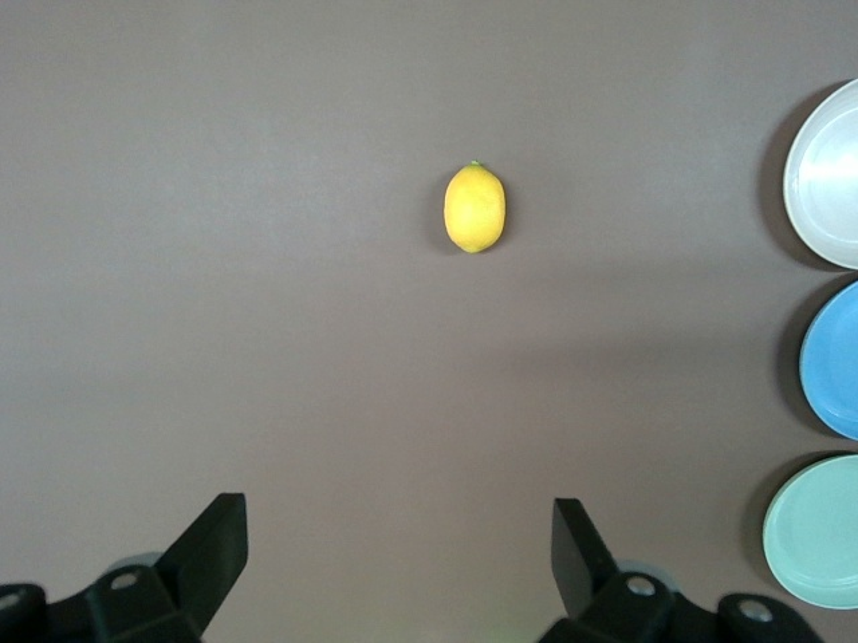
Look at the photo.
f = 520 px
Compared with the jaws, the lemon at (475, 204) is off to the right.
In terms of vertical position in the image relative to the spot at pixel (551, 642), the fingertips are further up.
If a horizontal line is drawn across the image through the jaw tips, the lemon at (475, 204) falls above it.
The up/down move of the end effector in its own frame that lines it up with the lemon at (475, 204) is 15.2 centimetres up.
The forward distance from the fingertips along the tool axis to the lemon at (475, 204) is 36.3 centimetres.
